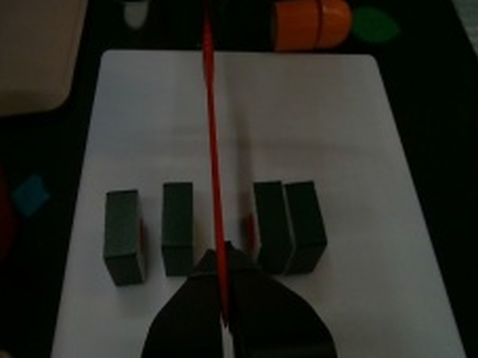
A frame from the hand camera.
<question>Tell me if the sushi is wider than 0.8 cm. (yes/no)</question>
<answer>Yes</answer>
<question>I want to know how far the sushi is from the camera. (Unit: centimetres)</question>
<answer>The camera is 20.1 cm from the sushi.</answer>
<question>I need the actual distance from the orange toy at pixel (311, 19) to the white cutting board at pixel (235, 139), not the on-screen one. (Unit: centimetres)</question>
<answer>Roughly 12.1 cm in a straight line.</answer>
